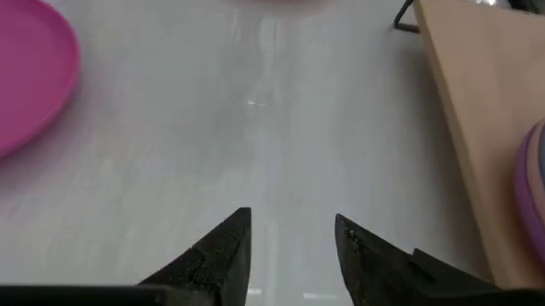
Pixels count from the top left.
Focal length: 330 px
the pink plate located at (x=537, y=217) → the spot at pixel (x=343, y=57) length (meters) = 0.22
the spot at pixel (x=334, y=168) vs the spot at pixel (x=319, y=52) farther = spot at pixel (x=319, y=52)
the spot at pixel (x=505, y=196) distance from viewpoint (meters) = 0.25
